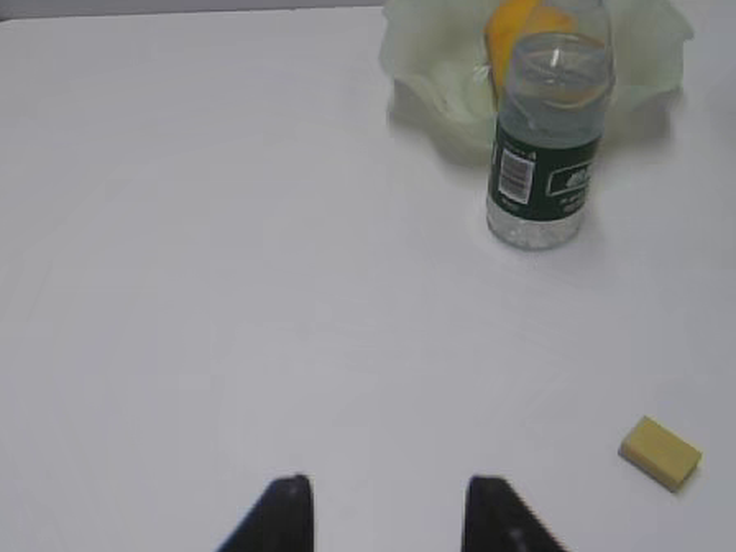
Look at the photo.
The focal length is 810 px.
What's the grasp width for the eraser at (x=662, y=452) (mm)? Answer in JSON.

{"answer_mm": 23}

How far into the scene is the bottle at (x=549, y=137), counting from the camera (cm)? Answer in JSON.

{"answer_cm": 42.9}

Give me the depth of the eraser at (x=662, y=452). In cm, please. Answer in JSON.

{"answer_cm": 38.5}

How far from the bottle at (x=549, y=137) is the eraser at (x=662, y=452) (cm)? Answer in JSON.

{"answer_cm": 17.1}

